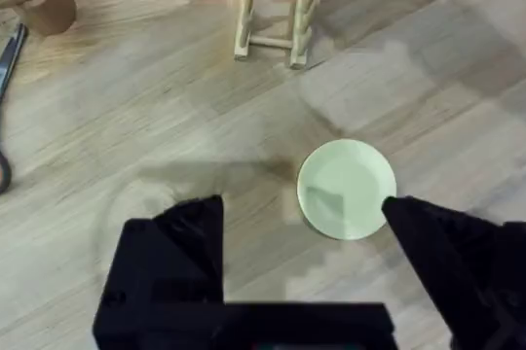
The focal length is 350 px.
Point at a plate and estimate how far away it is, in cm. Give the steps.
Position in the image: (346, 178)
Edges: (327, 236), (363, 143)
Apparent span = sqrt((363 - 327)**2 + (236 - 143)**2) = 100 px
Actual span ~ 11.4 cm
Distance = focal length * actual span / apparent span = 350 * 11.4 / 100 = 39.9 cm
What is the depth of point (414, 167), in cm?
41.7
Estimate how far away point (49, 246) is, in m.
0.39
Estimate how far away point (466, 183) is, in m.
0.42
